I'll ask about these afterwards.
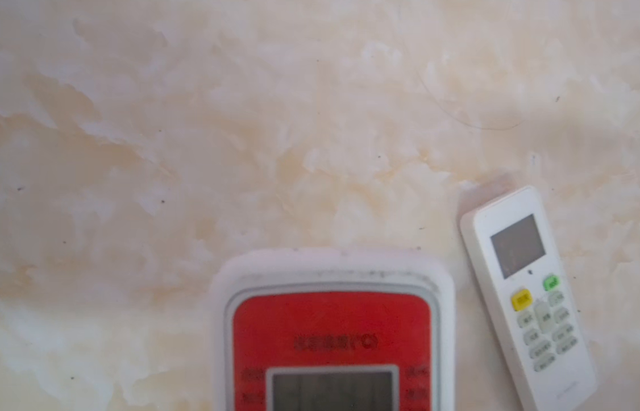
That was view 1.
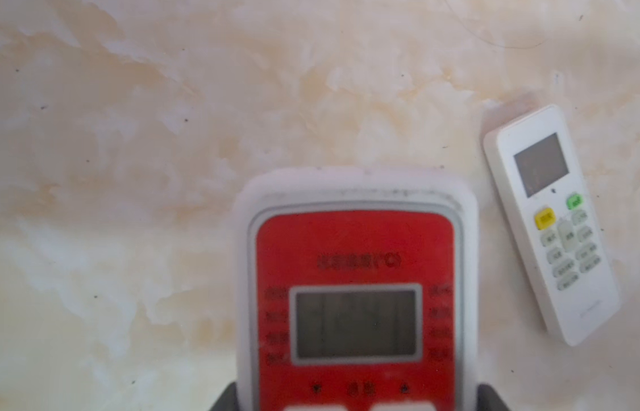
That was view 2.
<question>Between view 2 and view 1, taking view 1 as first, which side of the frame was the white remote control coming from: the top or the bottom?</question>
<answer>the bottom</answer>
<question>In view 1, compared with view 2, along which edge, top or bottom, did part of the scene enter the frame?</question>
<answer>top</answer>
